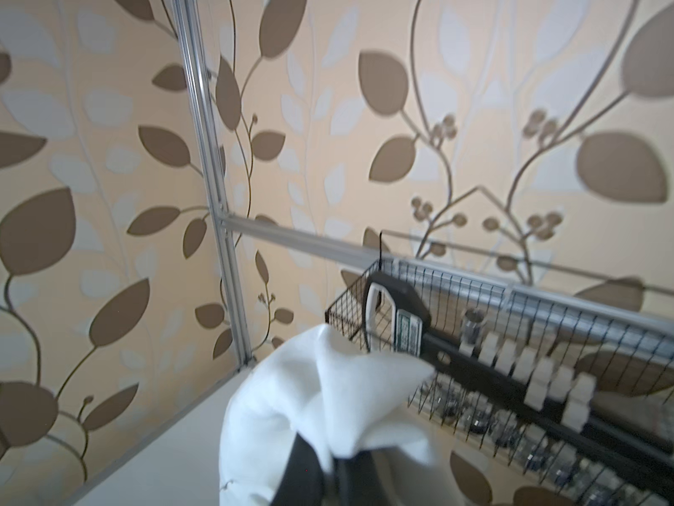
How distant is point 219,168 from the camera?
0.676m

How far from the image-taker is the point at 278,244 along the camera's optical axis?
2.058ft

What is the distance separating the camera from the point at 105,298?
1.914 feet

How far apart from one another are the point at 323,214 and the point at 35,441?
27.51 inches

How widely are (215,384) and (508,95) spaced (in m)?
0.939

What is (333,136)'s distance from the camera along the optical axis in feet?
1.508

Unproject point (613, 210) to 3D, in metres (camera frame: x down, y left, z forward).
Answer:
(-0.041, -0.282, 0.298)

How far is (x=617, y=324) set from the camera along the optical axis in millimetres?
326

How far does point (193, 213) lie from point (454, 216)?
1.981ft

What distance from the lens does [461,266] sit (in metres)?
0.409

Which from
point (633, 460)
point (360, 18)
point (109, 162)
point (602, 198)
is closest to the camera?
point (633, 460)

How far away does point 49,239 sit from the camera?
496 millimetres

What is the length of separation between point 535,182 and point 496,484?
0.482 metres

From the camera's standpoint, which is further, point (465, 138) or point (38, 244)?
point (38, 244)

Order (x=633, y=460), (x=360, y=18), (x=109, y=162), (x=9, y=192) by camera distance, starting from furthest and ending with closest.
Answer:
(x=109, y=162) > (x=9, y=192) > (x=360, y=18) > (x=633, y=460)

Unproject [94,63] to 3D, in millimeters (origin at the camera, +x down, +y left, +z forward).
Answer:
(-325, 445, 495)

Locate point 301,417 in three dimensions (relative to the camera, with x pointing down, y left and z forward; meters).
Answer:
(0.040, 0.009, 0.074)

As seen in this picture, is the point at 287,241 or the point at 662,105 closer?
the point at 662,105

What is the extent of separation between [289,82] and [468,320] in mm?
439

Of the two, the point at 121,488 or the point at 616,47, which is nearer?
the point at 616,47

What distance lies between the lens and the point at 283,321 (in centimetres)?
71.9

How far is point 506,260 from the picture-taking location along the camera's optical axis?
373 mm

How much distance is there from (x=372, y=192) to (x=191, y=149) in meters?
0.477
